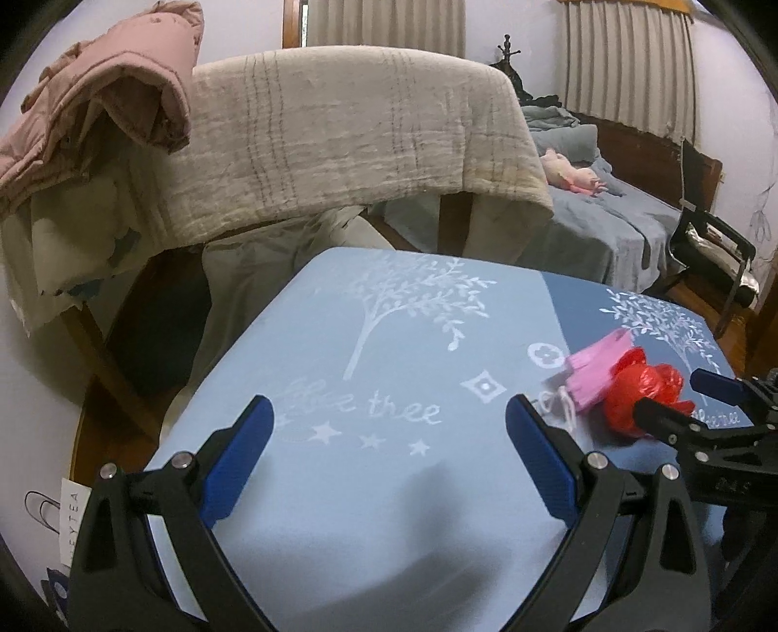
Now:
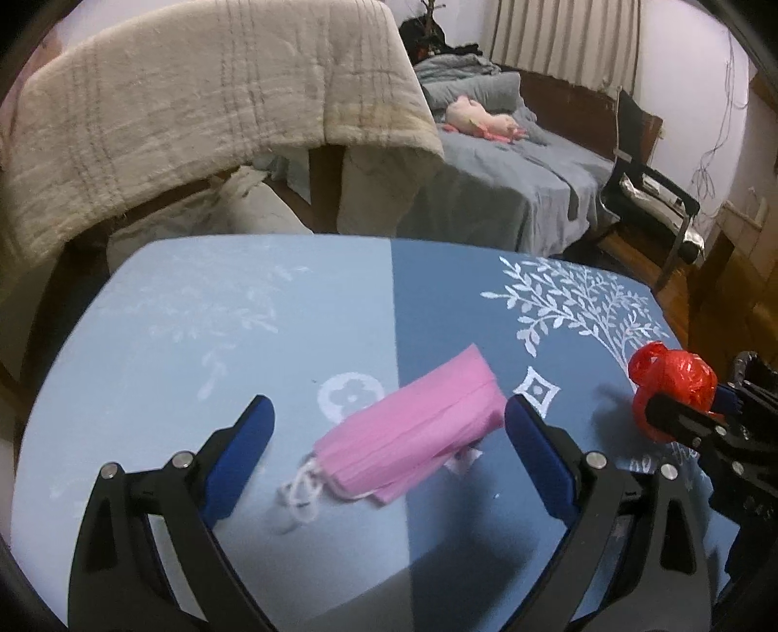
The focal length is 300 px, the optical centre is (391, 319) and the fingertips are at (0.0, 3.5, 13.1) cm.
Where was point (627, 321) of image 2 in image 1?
[686, 336]
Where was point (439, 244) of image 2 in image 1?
[564, 276]
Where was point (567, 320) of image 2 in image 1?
[649, 330]
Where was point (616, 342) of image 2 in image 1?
[680, 346]
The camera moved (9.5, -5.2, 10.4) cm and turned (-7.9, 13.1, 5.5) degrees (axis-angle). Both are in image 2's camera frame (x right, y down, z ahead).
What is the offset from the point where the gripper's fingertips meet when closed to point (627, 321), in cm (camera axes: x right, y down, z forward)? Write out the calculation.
In image 1: (686, 336)
Lens distortion: too large to triangulate
Estimated depth ≈ 21.2 cm
Right of the camera ≈ 21.7 cm
Down from the camera ≈ 0.2 cm
From the fingertips = (right, down, depth) − fingertips = (21.7, 0.2, 21.2) − (0.0, 3.5, 13.1) = (21.7, -3.3, 8.1) cm
Is that point where the fingertips would close? no
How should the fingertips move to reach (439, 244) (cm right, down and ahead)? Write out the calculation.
In image 1: (564, 276)
Lens distortion: too large to triangulate
Estimated depth ≈ 24.6 cm
Right of the camera ≈ 4.1 cm
Down from the camera ≈ -6.4 cm
From the fingertips = (right, down, depth) − fingertips = (4.1, -6.4, 24.6) − (0.0, 3.5, 13.1) = (4.1, -9.9, 11.5) cm
Is that point where the fingertips would close? no
